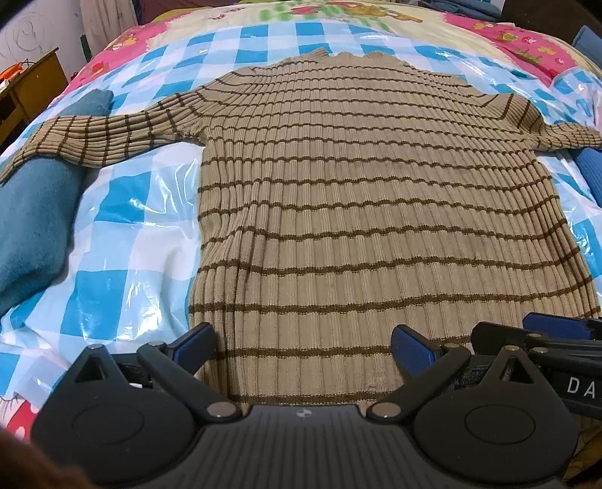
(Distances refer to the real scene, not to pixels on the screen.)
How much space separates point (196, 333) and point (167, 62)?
0.526 meters

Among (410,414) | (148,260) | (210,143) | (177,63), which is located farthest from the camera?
(177,63)

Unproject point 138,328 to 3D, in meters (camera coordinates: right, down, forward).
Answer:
(-0.111, 0.045, 0.162)

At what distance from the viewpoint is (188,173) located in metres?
0.231

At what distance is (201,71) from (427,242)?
0.416m

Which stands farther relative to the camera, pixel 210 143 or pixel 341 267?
pixel 210 143

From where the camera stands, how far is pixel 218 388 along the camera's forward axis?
141mm

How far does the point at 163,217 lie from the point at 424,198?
21.4 centimetres

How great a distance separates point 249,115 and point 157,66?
325 mm

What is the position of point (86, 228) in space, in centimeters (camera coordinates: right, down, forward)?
(-20.6, -3.1, 20.6)

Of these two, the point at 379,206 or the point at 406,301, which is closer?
the point at 406,301

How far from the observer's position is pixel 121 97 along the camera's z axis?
1.028 feet

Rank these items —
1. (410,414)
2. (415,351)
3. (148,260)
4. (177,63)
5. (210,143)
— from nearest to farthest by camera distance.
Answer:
(410,414)
(415,351)
(148,260)
(210,143)
(177,63)

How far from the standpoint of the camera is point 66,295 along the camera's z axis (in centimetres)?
16.4

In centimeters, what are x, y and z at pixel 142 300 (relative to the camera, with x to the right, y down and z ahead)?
(-11.3, 2.8, 17.2)

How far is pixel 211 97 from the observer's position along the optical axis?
282 mm

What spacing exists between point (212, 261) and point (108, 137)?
22.0 cm

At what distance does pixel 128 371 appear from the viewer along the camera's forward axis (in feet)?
0.259

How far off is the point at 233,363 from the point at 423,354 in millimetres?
102

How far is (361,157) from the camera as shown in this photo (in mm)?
229

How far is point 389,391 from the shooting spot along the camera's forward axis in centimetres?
13.9

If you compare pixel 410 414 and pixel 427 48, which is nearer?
pixel 410 414

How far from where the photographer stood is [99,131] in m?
0.227
